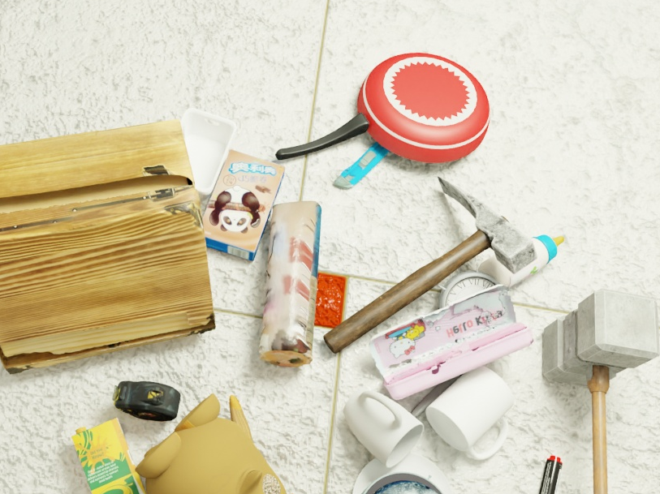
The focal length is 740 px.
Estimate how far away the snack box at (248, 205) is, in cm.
107.7
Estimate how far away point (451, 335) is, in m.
0.943
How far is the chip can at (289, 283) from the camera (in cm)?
101.9
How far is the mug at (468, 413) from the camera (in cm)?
98.7
